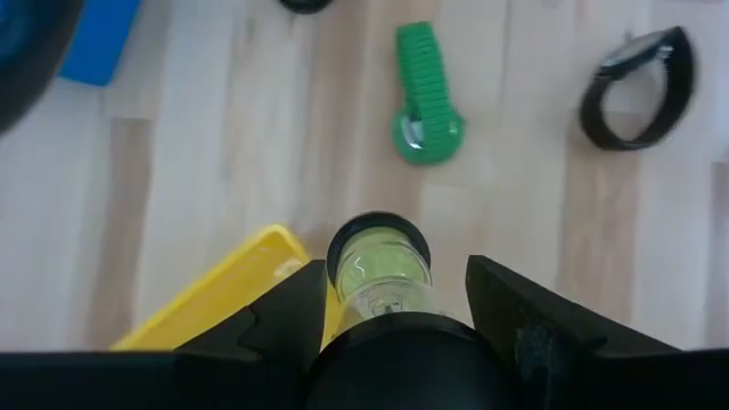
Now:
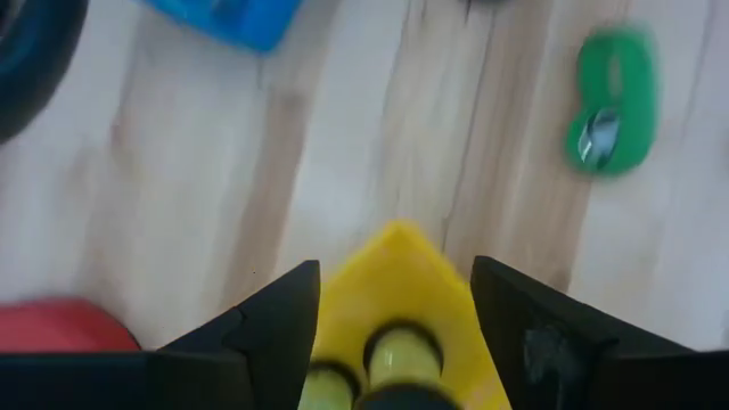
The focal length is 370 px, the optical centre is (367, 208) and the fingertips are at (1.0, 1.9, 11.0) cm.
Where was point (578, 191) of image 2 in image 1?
[411, 179]
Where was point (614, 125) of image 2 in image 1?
[420, 124]
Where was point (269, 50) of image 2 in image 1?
[106, 85]
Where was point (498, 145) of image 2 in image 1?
[334, 143]
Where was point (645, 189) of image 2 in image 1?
[471, 170]
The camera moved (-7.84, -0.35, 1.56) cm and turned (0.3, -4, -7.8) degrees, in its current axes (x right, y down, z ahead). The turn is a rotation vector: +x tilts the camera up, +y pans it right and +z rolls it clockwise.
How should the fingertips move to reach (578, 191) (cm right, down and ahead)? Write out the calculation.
Same point in image 1: (411, 179)
Lens distortion: small
Corrected for the turn = (411, 179) rotated by (-0.3, 4, 7.8) degrees = (441, 189)
Shift in x = 441 - 578 = -137 px
Pixels from centre = 441 - 367 = 74 px
Depth = (focal length * move right - pixels from centre * move ahead) / shift = (370 * (-7.84) - 74 * 1.56) / (-137) = (-2900.8 - 115.44) / (-137) = -3016.24 / (-137) = 22.0 cm
Right of the camera ~ 12.7 cm
Down from the camera ~ -1.0 cm
Offset = (right, down, depth) - fingertips = (12.7, -1.0, 22.0) - (1.0, 1.9, 11.0) = (11.7, -2.9, 11.0) cm
Would closing now pinch that exact spot? no
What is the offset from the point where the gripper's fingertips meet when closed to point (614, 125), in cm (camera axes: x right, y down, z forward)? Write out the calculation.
Same point in image 1: (420, 124)
Lens distortion: small
Corrected for the turn = (420, 124) rotated by (-0.3, 4, 7.8) degrees = (458, 135)
Shift in x = 458 - 614 = -156 px
Pixels from centre = 458 - 367 = 91 px
Depth = (focal length * move right - pixels from centre * move ahead) / shift = (370 * (-7.84) - 91 * 1.56) / (-156) = (-2900.8 - 141.96) / (-156) = -3042.76 / (-156) = 19.5 cm
Right of the camera ~ 13.2 cm
Down from the camera ~ -4.4 cm
Offset = (right, down, depth) - fingertips = (13.2, -4.4, 19.5) - (1.0, 1.9, 11.0) = (12.2, -6.3, 8.5) cm
Would closing now pinch that exact spot? no
